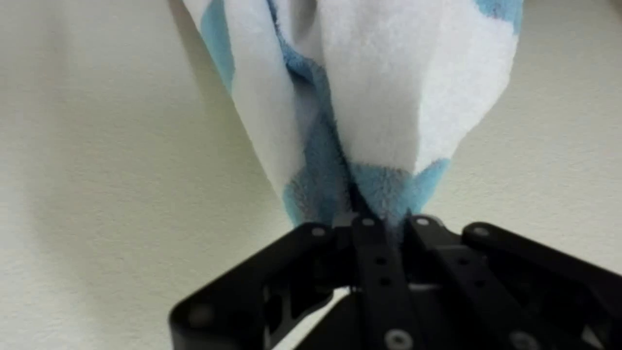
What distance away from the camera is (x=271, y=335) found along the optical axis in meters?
0.102

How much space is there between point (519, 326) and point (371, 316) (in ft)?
0.098

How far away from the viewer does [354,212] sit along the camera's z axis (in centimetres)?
14.6

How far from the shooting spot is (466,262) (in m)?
0.098

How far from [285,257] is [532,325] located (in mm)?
64

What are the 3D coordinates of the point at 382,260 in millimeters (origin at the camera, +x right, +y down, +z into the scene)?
(19, 23, 99)

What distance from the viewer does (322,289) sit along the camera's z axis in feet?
0.409

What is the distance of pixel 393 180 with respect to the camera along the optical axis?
0.140 meters

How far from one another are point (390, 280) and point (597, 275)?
0.195 feet

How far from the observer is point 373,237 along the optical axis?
12.1 cm

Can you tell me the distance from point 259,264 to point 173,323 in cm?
2.9

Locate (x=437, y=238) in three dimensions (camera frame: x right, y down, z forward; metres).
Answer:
(0.042, 0.021, 0.120)

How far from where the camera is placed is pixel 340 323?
85mm

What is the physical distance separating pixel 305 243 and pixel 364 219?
0.094 feet

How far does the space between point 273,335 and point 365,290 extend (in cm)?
3.5

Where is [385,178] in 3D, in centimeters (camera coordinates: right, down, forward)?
(2.9, 0.1, 14.1)

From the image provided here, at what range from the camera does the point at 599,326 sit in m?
0.091

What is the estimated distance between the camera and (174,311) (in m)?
0.086
